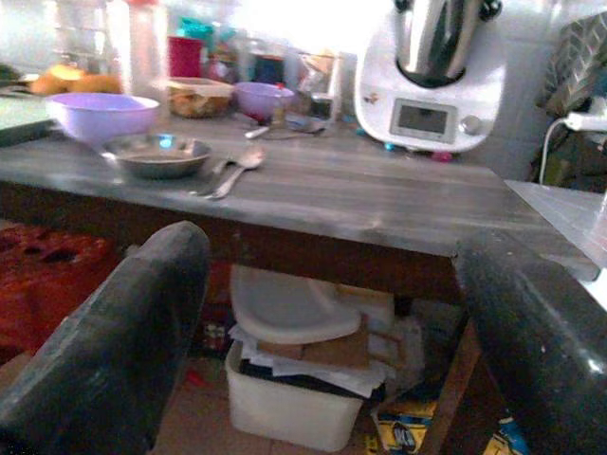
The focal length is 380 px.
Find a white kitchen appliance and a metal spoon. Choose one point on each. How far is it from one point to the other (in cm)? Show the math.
White kitchen appliance: at (431, 70), depth ≈ 71.0 cm
Metal spoon: at (253, 156), depth ≈ 53.7 cm
Gap in the image plane ≈ 37.0 cm
Depth gap = 71.0 − 53.7 = 17.3 cm
Distance = √(gap in the image plane² + depth gap²) = √(37.0² + 17.3²) = 40.8 cm
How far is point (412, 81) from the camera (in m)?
0.730
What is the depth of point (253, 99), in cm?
80.8
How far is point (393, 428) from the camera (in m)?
0.854
